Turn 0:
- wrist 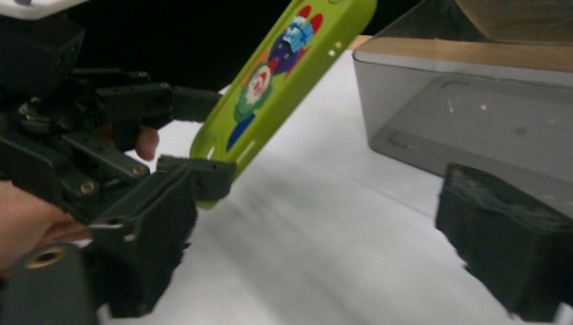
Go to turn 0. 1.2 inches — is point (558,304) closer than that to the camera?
no
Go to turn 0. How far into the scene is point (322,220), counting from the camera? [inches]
9.9 inches
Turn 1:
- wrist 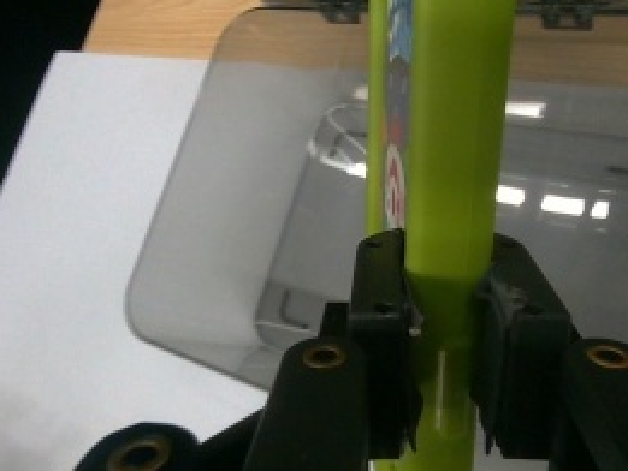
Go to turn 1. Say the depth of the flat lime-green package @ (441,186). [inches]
3.0 inches
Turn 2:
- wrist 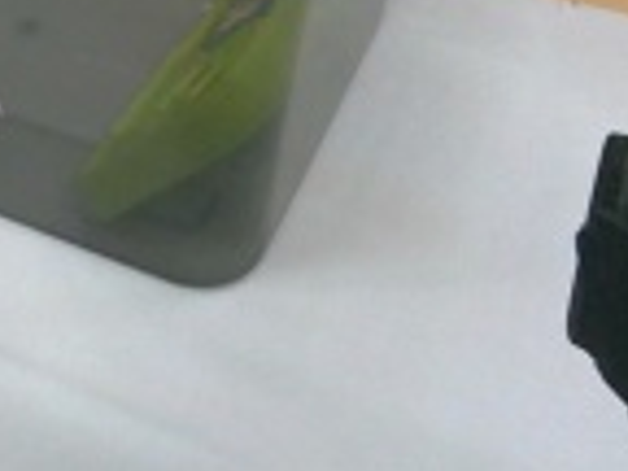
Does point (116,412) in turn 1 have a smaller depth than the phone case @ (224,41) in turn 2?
no
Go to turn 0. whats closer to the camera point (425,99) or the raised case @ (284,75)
the raised case @ (284,75)
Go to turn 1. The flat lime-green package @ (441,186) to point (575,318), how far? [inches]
8.0 inches
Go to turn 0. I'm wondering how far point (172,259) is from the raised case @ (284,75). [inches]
4.1 inches
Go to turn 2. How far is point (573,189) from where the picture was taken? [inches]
12.2 inches
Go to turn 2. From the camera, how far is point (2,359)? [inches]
9.3 inches
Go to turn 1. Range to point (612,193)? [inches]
9.7 inches
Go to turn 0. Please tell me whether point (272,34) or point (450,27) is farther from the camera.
point (450,27)
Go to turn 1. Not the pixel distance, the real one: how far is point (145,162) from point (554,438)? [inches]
15.7 inches
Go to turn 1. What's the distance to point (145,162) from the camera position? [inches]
16.7 inches
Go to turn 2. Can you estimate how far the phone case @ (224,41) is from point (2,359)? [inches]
4.0 inches
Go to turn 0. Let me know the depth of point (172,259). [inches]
3.0 inches
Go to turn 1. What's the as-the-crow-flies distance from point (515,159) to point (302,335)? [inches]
6.3 inches
